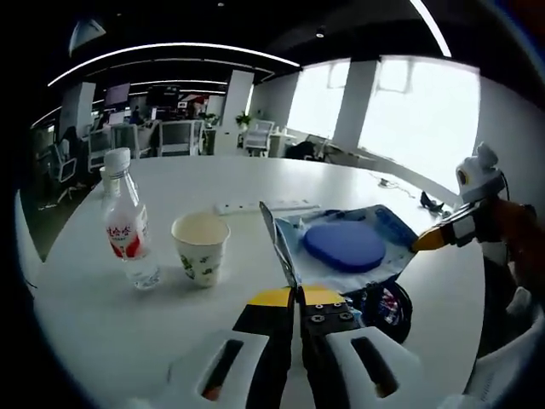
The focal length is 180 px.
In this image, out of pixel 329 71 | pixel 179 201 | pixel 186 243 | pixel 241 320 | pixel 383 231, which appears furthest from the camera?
pixel 329 71

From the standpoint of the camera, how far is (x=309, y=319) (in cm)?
6.9

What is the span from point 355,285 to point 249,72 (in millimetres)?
6004

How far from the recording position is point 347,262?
6.28 inches

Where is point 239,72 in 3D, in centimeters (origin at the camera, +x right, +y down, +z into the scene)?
(-149.7, -408.5, 407.1)

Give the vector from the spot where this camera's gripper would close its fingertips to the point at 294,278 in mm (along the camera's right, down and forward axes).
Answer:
(6, 0, 5)

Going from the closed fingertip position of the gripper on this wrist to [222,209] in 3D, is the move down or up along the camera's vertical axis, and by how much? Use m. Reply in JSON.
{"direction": "up", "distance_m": 0.054}

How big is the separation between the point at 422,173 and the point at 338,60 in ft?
8.93

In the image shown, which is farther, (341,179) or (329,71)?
(329,71)

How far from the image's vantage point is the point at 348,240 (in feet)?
0.63

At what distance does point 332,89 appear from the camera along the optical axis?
9.532 feet

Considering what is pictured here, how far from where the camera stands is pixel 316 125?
336.5cm

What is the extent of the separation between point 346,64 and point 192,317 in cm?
395.7

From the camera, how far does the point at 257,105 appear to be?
5.20m

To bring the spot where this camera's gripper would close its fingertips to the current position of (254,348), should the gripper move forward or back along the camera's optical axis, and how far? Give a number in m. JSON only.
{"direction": "back", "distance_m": 0.074}

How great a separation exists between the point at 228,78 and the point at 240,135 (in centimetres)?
312.7

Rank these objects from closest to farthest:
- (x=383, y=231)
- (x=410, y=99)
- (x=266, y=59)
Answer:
(x=383, y=231) < (x=410, y=99) < (x=266, y=59)

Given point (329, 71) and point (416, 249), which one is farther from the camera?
point (329, 71)

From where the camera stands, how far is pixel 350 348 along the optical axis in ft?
0.16

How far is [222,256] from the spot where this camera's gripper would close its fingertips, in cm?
11.2

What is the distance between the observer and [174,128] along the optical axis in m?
1.59

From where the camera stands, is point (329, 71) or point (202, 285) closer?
point (202, 285)

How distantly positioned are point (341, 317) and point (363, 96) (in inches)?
124.96

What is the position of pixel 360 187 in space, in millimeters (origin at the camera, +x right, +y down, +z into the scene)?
(357, -119, 862)

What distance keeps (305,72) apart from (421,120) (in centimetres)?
313.0

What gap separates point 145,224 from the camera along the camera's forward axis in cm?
15.2

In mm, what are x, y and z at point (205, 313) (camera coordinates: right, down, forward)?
(-101, 123, 175)
